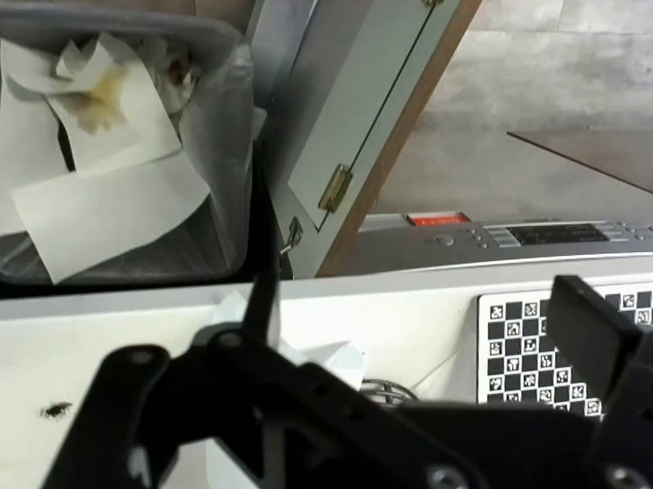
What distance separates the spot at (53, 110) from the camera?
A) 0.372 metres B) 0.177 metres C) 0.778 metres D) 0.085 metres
C) 0.778 metres
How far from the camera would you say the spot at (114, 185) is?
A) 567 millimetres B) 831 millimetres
B) 831 millimetres
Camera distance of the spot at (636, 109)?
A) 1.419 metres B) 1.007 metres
A) 1.419 metres
